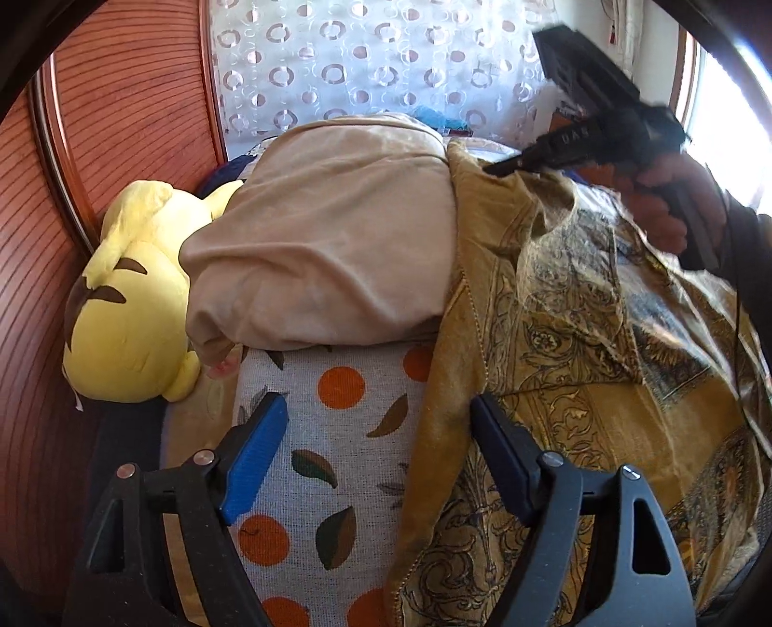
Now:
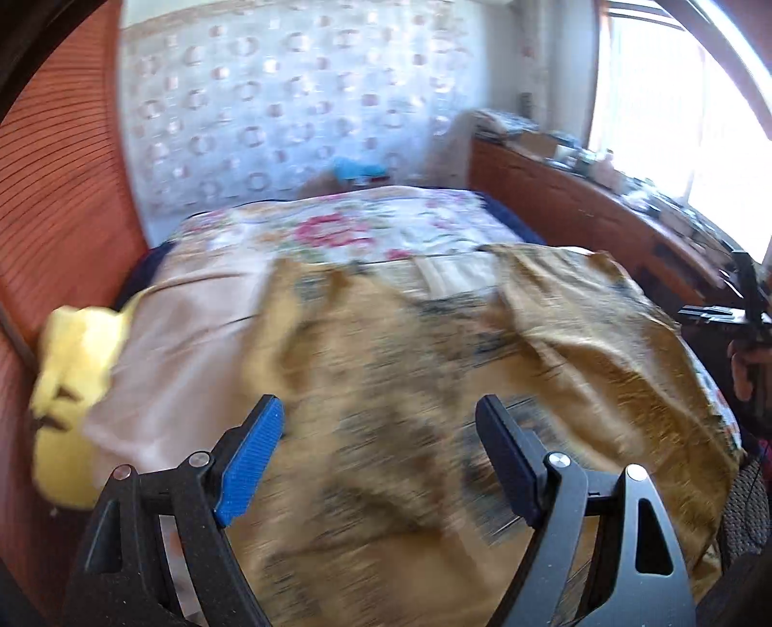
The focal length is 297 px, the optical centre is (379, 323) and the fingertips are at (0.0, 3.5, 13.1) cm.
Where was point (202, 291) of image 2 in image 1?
[371, 130]
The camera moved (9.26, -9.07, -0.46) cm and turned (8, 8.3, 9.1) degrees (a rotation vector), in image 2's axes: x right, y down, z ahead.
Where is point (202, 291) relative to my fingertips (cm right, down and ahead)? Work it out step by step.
Same point in image 1: (371, 130)
Lens distortion: too large to triangulate
Estimated depth ≈ 21.6 cm
Right of the camera ≈ -14.9 cm
Down from the camera ≈ -2.7 cm
From the fingertips = (right, down, depth) - fingertips = (-14.9, -2.7, 21.6) - (0.0, 3.5, 13.1) = (-14.9, -6.2, 8.5) cm
Between the fingers? no
